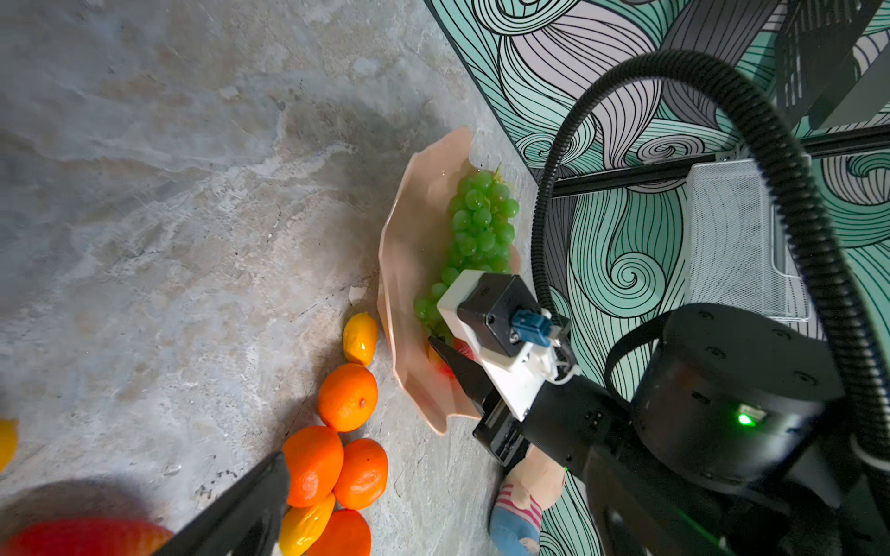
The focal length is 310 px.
sideways move needed to align with the peach-pink fruit bowl near (409, 269)? Answer in millimetres. left 25
What's the approach distance from the fingertips to the peach-pink fruit bowl near (409, 269)? Answer in millimetres. 220
